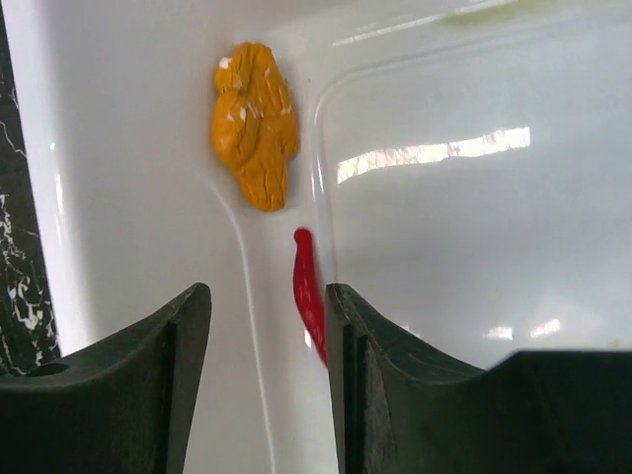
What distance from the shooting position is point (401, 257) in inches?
9.73

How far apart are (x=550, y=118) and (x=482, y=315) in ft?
0.35

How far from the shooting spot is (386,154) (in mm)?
242

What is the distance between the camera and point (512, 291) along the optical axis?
0.23 m

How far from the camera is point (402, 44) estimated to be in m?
0.23

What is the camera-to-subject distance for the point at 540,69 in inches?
8.51

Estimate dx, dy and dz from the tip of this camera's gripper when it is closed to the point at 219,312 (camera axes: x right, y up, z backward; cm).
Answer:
(-3.1, -2.0, -6.6)

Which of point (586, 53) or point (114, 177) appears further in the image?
point (586, 53)

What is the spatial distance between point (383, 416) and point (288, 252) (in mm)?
195

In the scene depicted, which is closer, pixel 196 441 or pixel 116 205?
pixel 116 205

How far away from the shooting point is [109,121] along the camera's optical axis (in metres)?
0.15

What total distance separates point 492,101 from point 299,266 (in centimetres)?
13.6

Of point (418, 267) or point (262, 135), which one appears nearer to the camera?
point (262, 135)

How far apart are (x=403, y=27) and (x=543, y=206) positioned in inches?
4.67

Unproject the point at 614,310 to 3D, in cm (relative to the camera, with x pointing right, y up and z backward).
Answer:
(14.8, -3.7, -22.0)

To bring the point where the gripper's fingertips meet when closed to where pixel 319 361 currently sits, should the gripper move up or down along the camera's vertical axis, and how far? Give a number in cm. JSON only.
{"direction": "down", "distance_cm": 5.8}

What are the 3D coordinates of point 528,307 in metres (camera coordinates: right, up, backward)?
(0.112, -0.037, -0.231)

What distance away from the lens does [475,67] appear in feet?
0.73

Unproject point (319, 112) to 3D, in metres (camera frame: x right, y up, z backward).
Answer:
(0.001, 0.072, -0.250)

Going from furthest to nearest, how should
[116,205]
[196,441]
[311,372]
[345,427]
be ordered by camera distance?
[311,372] → [196,441] → [116,205] → [345,427]

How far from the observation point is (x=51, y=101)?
0.433ft

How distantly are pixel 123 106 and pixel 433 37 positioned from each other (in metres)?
0.16

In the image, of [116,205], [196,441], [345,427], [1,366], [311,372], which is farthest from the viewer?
[1,366]

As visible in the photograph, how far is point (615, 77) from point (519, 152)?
5.1 cm

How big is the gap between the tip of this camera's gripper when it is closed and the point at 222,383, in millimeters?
90

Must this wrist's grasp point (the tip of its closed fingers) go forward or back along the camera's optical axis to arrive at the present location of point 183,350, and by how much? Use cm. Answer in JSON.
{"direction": "back", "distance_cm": 4.1}

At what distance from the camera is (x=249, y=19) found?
220 mm
